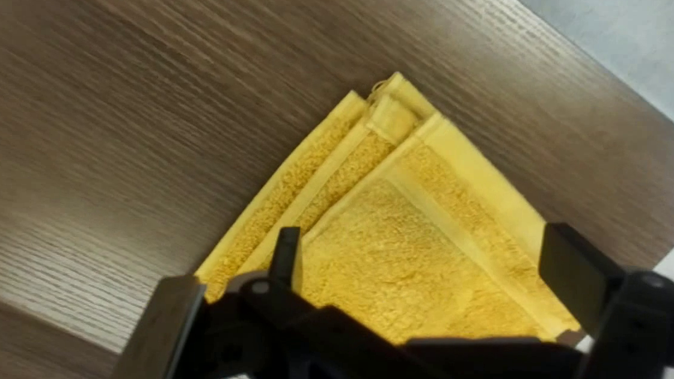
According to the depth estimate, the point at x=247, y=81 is 0.23 meters from the camera.
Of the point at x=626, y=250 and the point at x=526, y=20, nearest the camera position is the point at x=526, y=20.
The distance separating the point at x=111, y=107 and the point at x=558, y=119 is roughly 0.24 meters.
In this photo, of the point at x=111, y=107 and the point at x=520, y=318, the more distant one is the point at x=520, y=318.
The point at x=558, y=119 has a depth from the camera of 0.24 meters.
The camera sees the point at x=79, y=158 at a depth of 0.24 meters.
